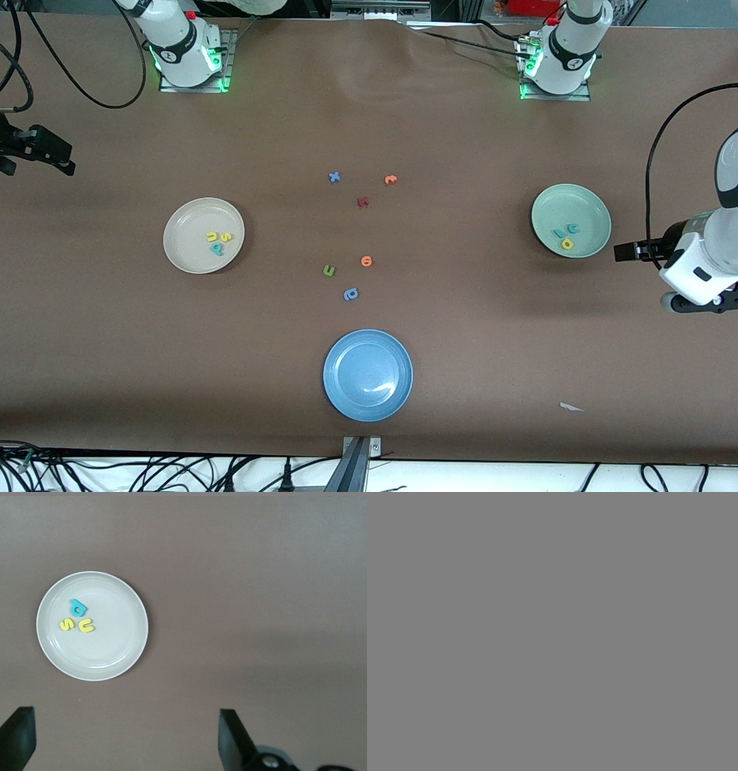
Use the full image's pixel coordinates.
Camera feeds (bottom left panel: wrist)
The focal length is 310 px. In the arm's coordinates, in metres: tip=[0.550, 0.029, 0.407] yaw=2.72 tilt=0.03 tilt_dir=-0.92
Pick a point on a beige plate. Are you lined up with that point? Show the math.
Beige plate: at (117, 641)
Where the gripper would land: (147, 611)
Gap right in the image ≈ -0.057 m
Gap up in the image ≈ -0.054 m
Image right, in the arm's axes = (cos(yaw), sin(yaw)) = (cos(2.72), sin(2.72)) = (-0.912, 0.409)
Image up, in the arm's axes = (-sin(yaw), cos(yaw)) = (-0.409, -0.912)
Move = gap right × image right + gap up × image up = -0.057 × (-0.912, 0.409) + (-0.054) × (-0.409, -0.912) = (0.074, 0.026) m
Goal = tip + move = (0.550, 0.029) + (0.074, 0.026) = (0.624, 0.055) m
Length of the move = √(0.074² + 0.026²) = 0.078 m
Lined up (within 0.02 m)? 0.078 ≥ 0.02, so no
